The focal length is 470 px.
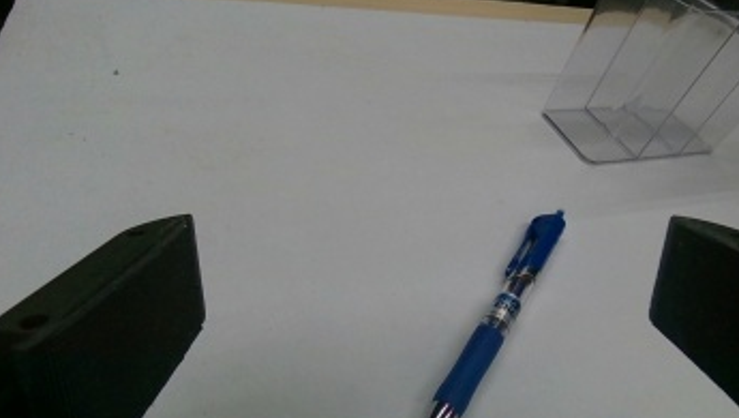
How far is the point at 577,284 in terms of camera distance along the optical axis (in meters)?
0.218

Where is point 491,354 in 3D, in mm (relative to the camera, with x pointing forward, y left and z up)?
(173, -47, -56)

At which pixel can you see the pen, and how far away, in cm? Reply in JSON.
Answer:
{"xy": [493, 329], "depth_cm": 17.9}

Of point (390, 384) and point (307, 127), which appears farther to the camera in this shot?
point (307, 127)

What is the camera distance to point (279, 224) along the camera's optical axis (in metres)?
0.212

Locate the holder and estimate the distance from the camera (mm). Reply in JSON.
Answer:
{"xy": [669, 71], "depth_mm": 254}

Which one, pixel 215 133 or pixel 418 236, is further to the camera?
pixel 215 133

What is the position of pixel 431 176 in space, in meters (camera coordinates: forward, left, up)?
(0.255, -0.034, 0.017)

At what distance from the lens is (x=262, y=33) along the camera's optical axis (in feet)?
1.084

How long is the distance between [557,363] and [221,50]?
26.7 centimetres

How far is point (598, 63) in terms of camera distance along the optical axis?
282 mm

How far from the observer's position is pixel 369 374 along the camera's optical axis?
16.9cm

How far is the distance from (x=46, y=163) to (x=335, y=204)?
0.419 ft

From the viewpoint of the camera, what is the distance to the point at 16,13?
0.292 m

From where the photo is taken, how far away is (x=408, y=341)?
0.592 feet

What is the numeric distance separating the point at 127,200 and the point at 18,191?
0.041 metres

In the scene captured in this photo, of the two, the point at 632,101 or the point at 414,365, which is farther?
the point at 632,101

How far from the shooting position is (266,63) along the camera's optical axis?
1.000 ft

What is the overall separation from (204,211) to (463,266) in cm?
11.9
